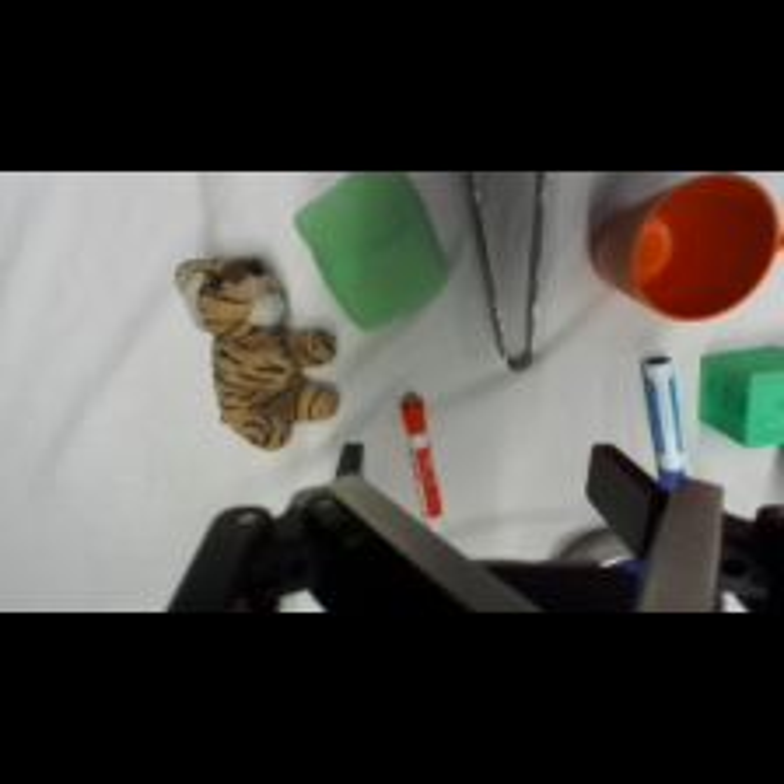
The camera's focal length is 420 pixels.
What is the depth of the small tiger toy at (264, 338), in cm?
29.3
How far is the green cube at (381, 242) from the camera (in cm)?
30.7
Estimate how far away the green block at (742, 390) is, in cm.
31.8
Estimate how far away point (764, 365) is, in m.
0.306
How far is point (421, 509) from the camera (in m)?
0.379
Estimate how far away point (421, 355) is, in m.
0.341
